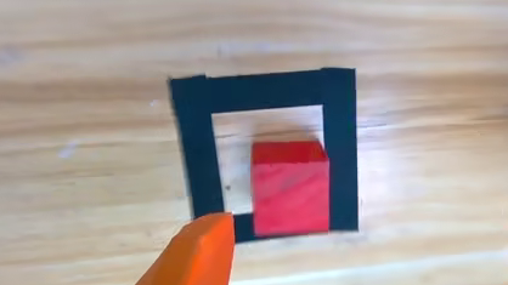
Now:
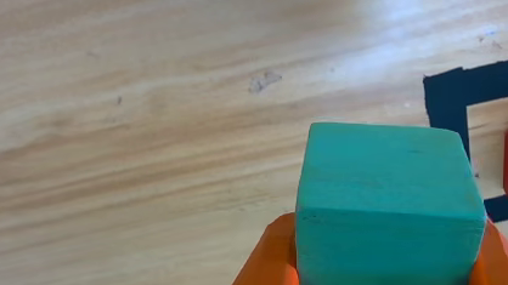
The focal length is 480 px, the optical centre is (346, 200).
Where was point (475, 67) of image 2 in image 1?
[218, 76]
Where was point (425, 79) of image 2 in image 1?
[172, 81]
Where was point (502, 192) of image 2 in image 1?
[251, 208]
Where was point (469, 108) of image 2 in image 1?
[214, 116]
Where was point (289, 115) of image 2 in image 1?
[33, 96]
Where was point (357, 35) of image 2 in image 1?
[102, 28]
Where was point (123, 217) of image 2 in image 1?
out of view
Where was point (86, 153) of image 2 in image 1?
out of view
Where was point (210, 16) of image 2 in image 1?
out of view
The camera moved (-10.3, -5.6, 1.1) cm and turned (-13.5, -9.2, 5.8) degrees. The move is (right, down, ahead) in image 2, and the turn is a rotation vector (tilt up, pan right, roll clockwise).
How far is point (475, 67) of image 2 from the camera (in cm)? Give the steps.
In image 1: (218, 76)
Lens distortion: small
With the camera's turn undone = (218, 76) rotated by (13.5, 9.2, -5.8) degrees = (272, -37)
Parallax in x = 272 - 475 = -203 px
Pixels from centre = 272 - 346 = -74 px
Depth = (focal length * move right - pixels from centre * move ahead) / parallax = (480 * (-10.3) - (-74) * 1.1) / (-203) = (-4944 - (-81.4)) / (-203) = -4862.6 / (-203) = 24.0 cm
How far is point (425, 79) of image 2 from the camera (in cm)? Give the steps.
In image 1: (172, 81)
Lens distortion: small
With the camera's turn undone = (172, 81) rotated by (13.5, 9.2, -5.8) degrees = (227, -24)
Parallax in x = 227 - 425 = -198 px
Pixels from centre = 227 - 346 = -119 px
Depth = (focal length * move right - pixels from centre * move ahead) / parallax = (480 * (-10.3) - (-119) * 1.1) / (-198) = (-4944 - (-130.9)) / (-198) = -4813.1 / (-198) = 24.3 cm
